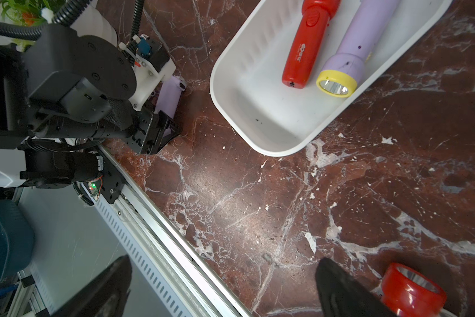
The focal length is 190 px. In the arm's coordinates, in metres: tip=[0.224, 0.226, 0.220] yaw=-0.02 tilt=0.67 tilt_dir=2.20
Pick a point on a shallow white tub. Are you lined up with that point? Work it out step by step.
Shallow white tub: pixel (277, 115)
Where the gripper would land if lowered vertically: (282, 200)
Error right in the picture ≈ -0.006 m
Error up in the picture ≈ 0.122 m
Picture right, in the arm's axes = (cos(yaw), sin(yaw)) = (cos(-0.02), sin(-0.02)) = (1.000, -0.020)
Picture up, in the arm's axes = (-sin(yaw), cos(yaw)) = (0.020, 1.000)
Move = error right × picture right + error up × picture up = -0.006 × (1.000, -0.020) + 0.122 × (0.020, 1.000) = (-0.004, 0.122) m
New position = tip + move = (0.224, 0.226) + (-0.004, 0.122) = (0.220, 0.348) m
Distance to move = √((-0.004)² + 0.122²) = 0.122 m
Lined up (within 0.02 m)? 0.122 ≥ 0.02, so no
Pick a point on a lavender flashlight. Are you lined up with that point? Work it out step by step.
Lavender flashlight: pixel (340, 78)
Where the gripper would land if lowered vertically: (282, 200)
Error right in the picture ≈ 0.072 m
Error up in the picture ≈ 0.143 m
Picture right, in the arm's axes = (cos(yaw), sin(yaw)) = (cos(-0.02), sin(-0.02)) = (1.000, -0.020)
Picture up, in the arm's axes = (-sin(yaw), cos(yaw)) = (0.020, 1.000)
Move = error right × picture right + error up × picture up = 0.072 × (1.000, -0.020) + 0.143 × (0.020, 1.000) = (0.075, 0.142) m
New position = tip + move = (0.224, 0.226) + (0.075, 0.142) = (0.299, 0.368) m
Distance to move = √(0.075² + 0.142²) = 0.161 m
Lined up (within 0.02 m)? 0.161 ≥ 0.02, so no
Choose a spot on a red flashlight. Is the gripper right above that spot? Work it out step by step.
Red flashlight: pixel (321, 0)
Where the gripper would land if lowered vertically: (282, 200)
Error right in the picture ≈ 0.054 m
Error up in the picture ≈ 0.239 m
Picture right, in the arm's axes = (cos(yaw), sin(yaw)) = (cos(-0.02), sin(-0.02)) = (1.000, -0.020)
Picture up, in the arm's axes = (-sin(yaw), cos(yaw)) = (0.020, 1.000)
Move = error right × picture right + error up × picture up = 0.054 × (1.000, -0.020) + 0.239 × (0.020, 1.000) = (0.059, 0.238) m
New position = tip + move = (0.224, 0.226) + (0.059, 0.238) = (0.283, 0.464) m
Distance to move = √(0.059² + 0.238²) = 0.245 m
Lined up (within 0.02 m)? 0.245 ≥ 0.02, so no
